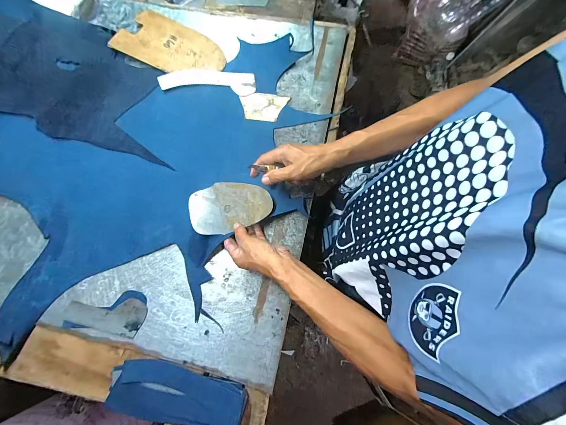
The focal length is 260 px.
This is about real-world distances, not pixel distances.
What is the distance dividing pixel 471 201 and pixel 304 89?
1.497 feet

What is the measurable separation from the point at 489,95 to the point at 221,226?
412 millimetres

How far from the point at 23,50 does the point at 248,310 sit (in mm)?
762

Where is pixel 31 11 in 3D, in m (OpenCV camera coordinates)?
(-0.566, -0.452, 0.593)

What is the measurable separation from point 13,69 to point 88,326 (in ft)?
1.95

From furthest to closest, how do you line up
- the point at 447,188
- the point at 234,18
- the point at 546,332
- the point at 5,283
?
the point at 234,18
the point at 5,283
the point at 447,188
the point at 546,332

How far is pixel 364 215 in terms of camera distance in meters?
0.39

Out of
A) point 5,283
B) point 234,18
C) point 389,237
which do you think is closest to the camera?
point 389,237

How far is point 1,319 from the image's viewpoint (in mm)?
473

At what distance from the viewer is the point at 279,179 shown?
44.9 cm

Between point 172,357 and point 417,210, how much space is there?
460 millimetres

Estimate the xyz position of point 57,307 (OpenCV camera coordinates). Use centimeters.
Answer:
(-41.3, 17.4, 48.3)

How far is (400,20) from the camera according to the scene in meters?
1.83

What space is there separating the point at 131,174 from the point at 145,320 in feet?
0.96

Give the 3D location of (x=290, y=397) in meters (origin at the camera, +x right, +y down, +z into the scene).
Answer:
(0.033, 0.862, 1.231)

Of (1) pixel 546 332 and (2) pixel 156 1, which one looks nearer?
(1) pixel 546 332

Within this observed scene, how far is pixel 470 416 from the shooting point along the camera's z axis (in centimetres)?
20.3

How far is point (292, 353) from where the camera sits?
127.7 centimetres

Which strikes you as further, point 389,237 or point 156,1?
point 156,1

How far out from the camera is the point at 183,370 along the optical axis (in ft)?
1.50

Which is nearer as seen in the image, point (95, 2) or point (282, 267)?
point (282, 267)

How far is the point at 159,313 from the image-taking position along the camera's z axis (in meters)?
0.48

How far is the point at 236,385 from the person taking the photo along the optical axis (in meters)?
0.45
